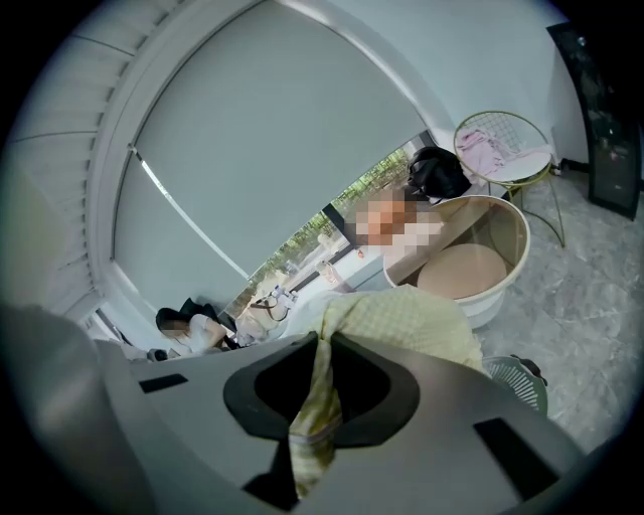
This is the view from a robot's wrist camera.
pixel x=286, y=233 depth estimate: 1.029 meters
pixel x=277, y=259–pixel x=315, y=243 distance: 0.437 meters
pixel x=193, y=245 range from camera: 1.054 meters
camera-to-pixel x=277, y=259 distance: 1.554 meters
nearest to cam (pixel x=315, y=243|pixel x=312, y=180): Pixel x=312, y=180
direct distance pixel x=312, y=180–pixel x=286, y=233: 0.396 meters
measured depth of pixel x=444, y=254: 0.750 meters
